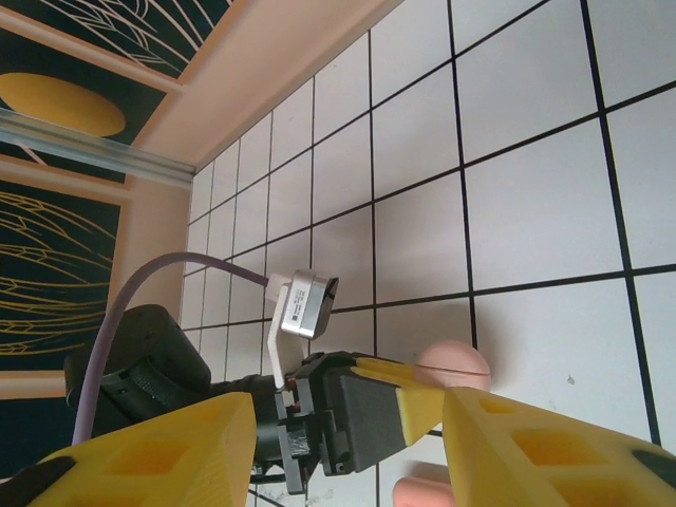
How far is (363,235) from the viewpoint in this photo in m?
0.405

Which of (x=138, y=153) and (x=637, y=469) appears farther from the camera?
(x=138, y=153)

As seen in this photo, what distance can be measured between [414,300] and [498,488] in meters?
0.285

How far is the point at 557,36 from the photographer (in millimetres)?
282

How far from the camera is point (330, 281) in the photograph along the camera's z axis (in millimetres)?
265

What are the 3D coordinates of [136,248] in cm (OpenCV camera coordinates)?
(-39.1, -1.8, 80.7)

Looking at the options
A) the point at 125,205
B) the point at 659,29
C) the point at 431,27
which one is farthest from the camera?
the point at 125,205

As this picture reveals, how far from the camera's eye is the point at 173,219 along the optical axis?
0.863 meters

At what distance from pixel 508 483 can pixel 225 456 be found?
47 millimetres

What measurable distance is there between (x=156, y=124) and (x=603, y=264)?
714 mm

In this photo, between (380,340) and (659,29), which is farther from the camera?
(380,340)

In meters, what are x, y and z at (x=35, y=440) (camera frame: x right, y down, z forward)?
(-0.483, 0.292, 0.660)

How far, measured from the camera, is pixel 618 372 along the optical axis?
0.740ft

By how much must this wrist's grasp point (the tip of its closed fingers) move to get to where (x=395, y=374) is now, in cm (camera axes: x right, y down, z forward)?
(3.4, 3.8, 16.6)

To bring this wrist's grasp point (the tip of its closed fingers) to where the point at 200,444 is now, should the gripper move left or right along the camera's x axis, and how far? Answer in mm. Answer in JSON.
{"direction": "left", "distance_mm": 24}

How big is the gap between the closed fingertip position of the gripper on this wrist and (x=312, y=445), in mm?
171

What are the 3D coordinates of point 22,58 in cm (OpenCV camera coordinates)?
(-43.4, -27.4, 57.0)

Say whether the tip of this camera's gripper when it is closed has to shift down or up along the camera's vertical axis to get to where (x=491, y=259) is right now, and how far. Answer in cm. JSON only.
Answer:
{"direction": "up", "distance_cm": 3.3}

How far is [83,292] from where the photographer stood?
2.426ft

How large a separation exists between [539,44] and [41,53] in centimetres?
61.7

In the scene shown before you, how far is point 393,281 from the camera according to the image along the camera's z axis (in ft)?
1.199

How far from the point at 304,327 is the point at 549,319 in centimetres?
15.3

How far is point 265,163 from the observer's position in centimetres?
59.1

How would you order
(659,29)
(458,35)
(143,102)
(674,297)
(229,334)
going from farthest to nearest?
(143,102) → (229,334) → (458,35) → (659,29) → (674,297)

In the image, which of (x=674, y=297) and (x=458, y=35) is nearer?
(x=674, y=297)

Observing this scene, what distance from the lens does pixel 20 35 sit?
529 mm

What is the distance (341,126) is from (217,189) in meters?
0.336
